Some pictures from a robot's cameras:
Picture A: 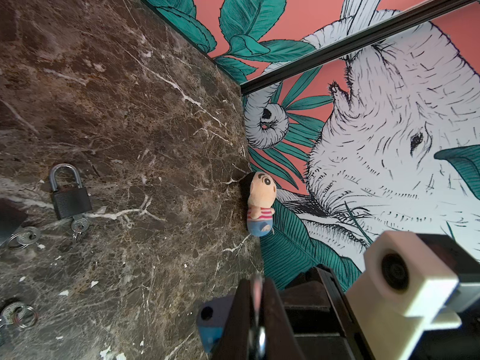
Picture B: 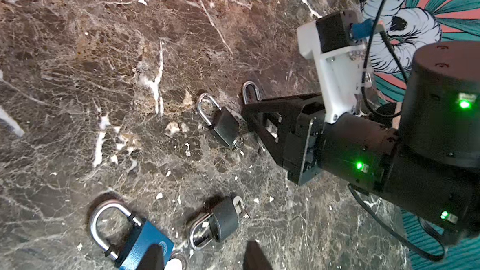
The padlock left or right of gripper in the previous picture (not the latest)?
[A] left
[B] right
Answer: [A] left
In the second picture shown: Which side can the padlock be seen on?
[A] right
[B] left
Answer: [B] left
